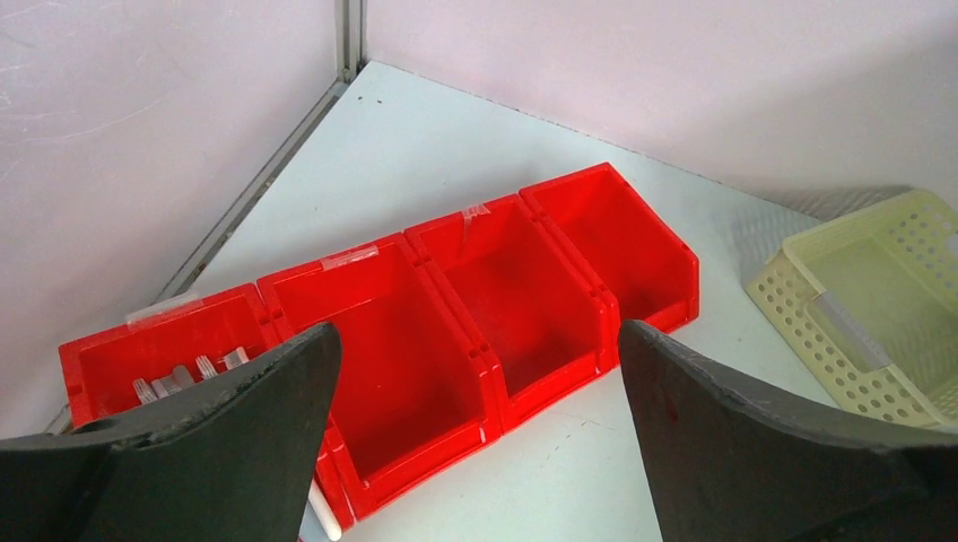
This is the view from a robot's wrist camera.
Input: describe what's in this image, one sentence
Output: A gripper's two dark fingers reach over a pale tabletop holding a row of red plastic bins, one with forks in it, and a light green basket off to the right.
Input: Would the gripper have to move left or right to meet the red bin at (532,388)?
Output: right
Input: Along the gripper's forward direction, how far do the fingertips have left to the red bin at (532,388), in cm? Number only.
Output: 9.6
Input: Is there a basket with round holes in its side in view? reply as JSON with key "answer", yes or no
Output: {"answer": "yes"}
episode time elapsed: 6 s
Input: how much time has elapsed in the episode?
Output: 6 s
